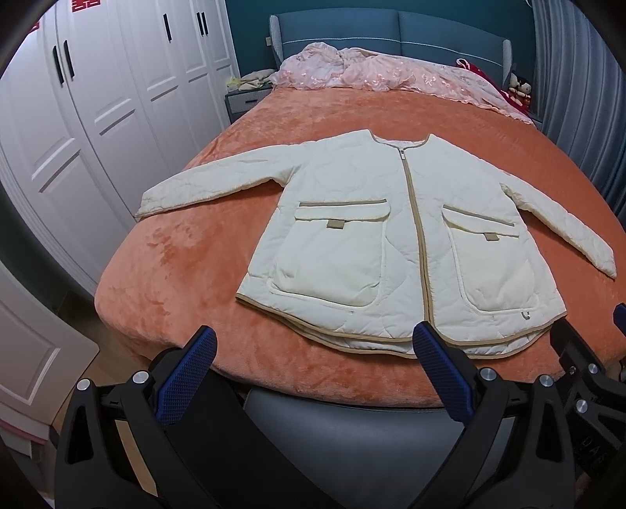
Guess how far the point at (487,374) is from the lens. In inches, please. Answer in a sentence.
Its depth is about 2.4 inches.

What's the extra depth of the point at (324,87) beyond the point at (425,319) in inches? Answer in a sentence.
The point at (324,87) is farther by 36.7 inches.

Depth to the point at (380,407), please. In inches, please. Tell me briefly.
Roughly 9.9 inches from the viewpoint.

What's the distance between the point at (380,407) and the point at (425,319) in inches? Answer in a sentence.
It comes to 4.9 inches.

